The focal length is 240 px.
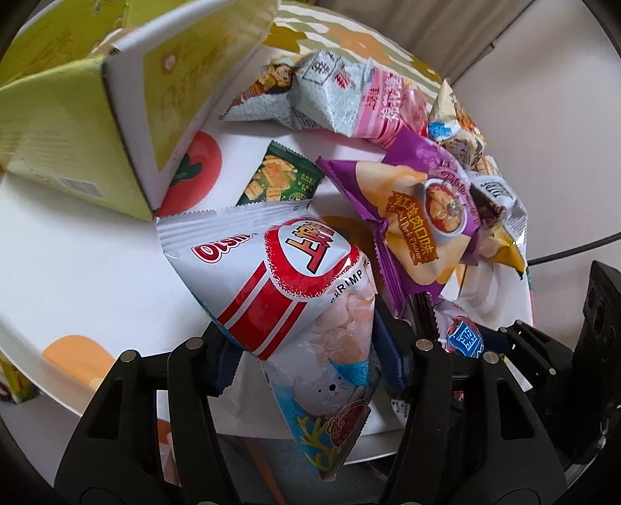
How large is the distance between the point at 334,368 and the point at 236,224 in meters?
0.069

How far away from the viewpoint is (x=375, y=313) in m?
0.098

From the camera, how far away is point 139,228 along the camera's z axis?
0.155 meters

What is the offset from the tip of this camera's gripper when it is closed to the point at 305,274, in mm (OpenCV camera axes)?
(-1, -20, -45)

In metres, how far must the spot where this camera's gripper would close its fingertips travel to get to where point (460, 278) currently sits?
0.217

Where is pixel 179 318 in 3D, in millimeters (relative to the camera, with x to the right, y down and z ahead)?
(-97, 62, 151)

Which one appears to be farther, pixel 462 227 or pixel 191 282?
pixel 462 227

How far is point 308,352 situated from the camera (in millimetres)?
82

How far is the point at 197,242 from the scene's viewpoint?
80mm

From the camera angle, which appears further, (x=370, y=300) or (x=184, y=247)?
(x=370, y=300)

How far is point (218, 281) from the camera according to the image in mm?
75

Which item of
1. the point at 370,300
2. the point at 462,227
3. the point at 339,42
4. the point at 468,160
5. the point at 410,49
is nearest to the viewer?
the point at 370,300

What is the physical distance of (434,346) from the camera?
0.073 meters

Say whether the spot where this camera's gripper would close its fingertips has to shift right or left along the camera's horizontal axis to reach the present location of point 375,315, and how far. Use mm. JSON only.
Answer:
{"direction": "right", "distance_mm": 29}

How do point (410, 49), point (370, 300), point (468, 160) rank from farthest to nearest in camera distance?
point (410, 49) > point (468, 160) > point (370, 300)

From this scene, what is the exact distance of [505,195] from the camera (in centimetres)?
17.4

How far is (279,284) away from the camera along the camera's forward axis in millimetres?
81

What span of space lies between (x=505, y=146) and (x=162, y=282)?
1229 millimetres

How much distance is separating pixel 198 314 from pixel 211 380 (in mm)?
107

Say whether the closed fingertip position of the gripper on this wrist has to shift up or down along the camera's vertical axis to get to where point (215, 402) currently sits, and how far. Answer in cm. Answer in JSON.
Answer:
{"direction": "down", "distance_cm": 9.4}

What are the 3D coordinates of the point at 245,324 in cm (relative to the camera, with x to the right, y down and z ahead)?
(-2.2, 3.1, 7.6)

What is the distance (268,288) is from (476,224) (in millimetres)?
151

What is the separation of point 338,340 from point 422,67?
1.377 m

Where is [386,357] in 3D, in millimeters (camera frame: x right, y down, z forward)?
(30, 47, 80)

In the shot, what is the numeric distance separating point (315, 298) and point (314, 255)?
1.7 cm

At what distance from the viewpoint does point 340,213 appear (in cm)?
22.5

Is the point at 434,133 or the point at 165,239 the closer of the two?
the point at 165,239
